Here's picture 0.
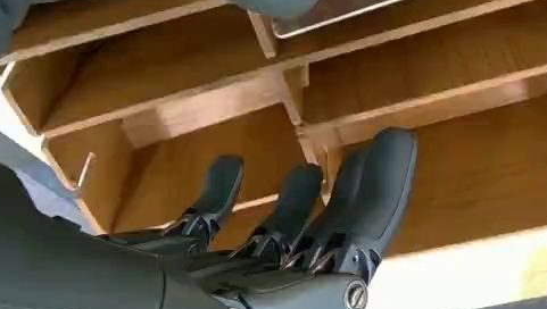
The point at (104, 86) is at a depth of 0.216 meters.
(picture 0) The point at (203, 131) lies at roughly 0.272 meters from the camera.
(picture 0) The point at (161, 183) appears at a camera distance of 0.259 meters.
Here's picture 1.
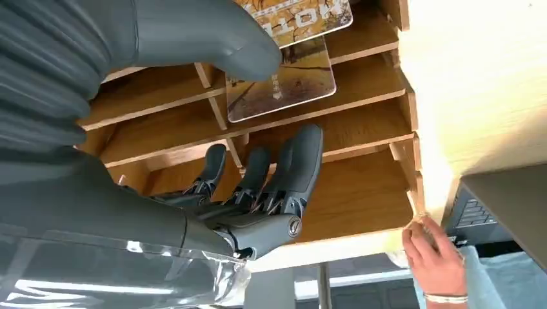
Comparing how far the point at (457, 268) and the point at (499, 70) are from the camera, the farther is the point at (457, 268).
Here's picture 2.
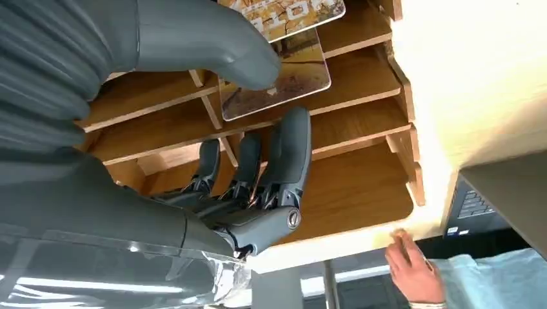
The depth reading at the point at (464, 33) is 0.220 meters.
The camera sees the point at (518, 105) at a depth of 0.280 meters.
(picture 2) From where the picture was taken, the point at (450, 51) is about 0.232 meters away.
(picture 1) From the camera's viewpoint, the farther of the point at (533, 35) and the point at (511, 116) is the point at (511, 116).
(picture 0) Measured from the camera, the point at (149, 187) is 0.260 meters away.
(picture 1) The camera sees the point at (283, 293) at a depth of 1.100 meters.
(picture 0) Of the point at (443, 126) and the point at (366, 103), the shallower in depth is the point at (366, 103).
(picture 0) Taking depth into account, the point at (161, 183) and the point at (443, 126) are 0.146 meters apart.
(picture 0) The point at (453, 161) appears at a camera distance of 0.223 meters.
